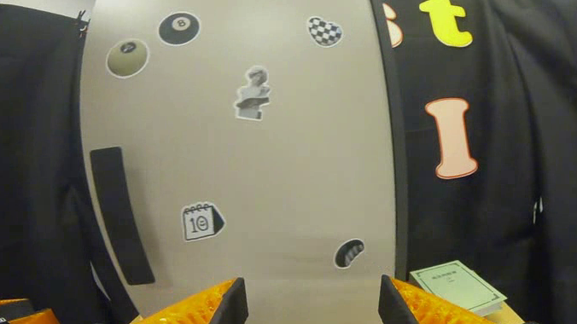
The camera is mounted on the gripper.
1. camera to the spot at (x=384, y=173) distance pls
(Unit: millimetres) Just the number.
344
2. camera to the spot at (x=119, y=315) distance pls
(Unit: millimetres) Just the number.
832
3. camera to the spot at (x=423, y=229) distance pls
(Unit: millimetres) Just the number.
921
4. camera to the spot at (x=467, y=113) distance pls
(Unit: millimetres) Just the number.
840
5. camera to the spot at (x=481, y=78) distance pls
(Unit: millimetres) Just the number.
798
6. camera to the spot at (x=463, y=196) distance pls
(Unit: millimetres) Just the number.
853
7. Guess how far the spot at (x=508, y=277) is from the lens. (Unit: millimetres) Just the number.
655
